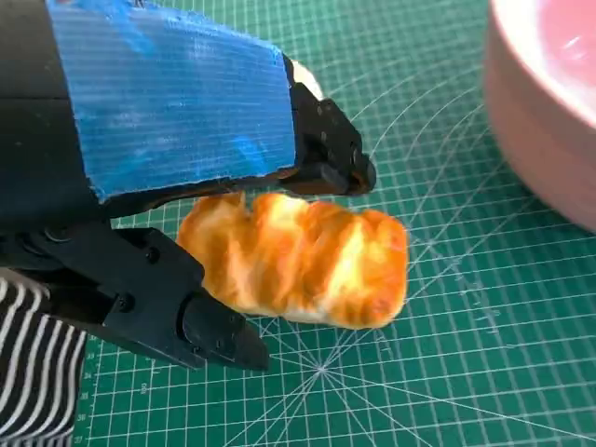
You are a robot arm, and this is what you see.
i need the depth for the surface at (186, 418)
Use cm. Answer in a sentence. From the viewpoint of this photo, the surface at (186, 418) is 15.9 cm away.
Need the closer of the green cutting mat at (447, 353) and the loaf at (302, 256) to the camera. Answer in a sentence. Comparing how far the green cutting mat at (447, 353) and the loaf at (302, 256) are from the camera, the nearer is the loaf.
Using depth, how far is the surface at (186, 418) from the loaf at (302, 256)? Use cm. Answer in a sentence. The estimated distance from the loaf at (302, 256) to the surface at (186, 418) is 9.1 cm.
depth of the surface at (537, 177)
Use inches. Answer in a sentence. The surface at (537, 177) has a depth from the camera of 5.7 in.
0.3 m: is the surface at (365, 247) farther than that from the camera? No.
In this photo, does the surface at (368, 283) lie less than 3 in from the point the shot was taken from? No.
